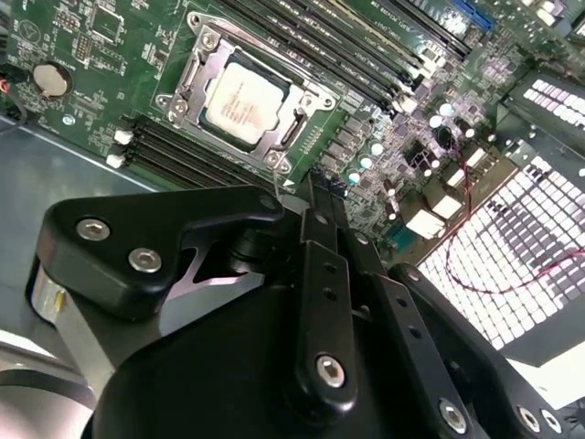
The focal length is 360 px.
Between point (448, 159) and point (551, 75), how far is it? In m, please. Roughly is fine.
approx. 0.08 m
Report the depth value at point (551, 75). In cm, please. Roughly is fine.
approx. 20 cm
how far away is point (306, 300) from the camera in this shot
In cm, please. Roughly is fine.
approx. 8 cm
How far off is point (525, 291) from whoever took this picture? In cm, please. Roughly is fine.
approx. 18 cm
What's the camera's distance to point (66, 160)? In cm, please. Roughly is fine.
approx. 25 cm
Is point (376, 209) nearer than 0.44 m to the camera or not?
yes
